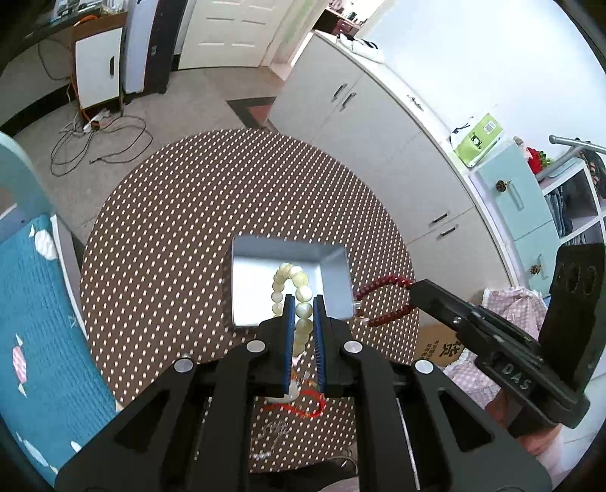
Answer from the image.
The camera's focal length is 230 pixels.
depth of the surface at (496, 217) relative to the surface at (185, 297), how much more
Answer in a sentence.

The extra depth of the surface at (496, 217) over the surface at (185, 297) is 0.540 metres.

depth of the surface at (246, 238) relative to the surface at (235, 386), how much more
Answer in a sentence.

The extra depth of the surface at (246, 238) over the surface at (235, 386) is 0.190 metres.

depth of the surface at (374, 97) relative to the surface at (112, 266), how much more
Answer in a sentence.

The extra depth of the surface at (374, 97) over the surface at (112, 266) is 0.653 metres.

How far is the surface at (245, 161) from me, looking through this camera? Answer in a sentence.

As far as I can tell, the surface at (245, 161) is 0.369 metres from the camera.

